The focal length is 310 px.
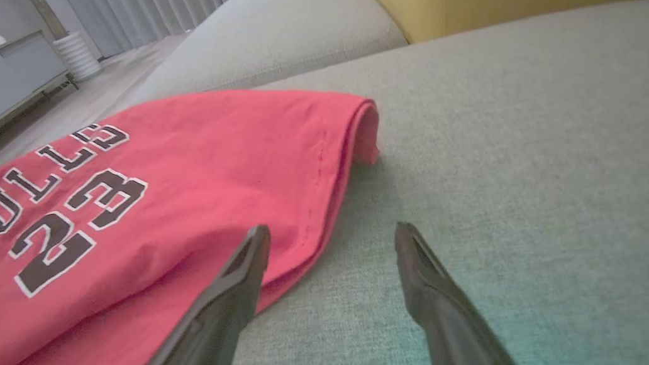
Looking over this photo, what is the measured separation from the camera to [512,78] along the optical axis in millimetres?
222

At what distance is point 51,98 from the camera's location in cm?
266.2

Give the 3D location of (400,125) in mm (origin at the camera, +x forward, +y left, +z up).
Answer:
(207, -50, 37)

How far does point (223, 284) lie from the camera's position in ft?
0.267

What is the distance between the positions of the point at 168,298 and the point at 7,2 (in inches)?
148.62

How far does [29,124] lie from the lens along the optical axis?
2.244 metres

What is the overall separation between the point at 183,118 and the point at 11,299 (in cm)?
14.9

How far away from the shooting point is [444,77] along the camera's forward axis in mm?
248

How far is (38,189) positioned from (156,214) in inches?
5.34

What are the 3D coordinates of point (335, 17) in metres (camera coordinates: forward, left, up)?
(0.600, -0.021, 0.306)

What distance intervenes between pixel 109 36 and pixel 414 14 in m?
4.049

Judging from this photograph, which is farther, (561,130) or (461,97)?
(461,97)

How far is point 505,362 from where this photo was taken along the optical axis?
2.25 inches

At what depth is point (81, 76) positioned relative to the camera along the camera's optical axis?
9.351 ft

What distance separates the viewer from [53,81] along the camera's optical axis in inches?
96.19

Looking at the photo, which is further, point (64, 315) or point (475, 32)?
point (475, 32)

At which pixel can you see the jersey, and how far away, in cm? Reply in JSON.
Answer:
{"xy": [114, 208], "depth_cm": 19.4}

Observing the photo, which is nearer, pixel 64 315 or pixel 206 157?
pixel 64 315
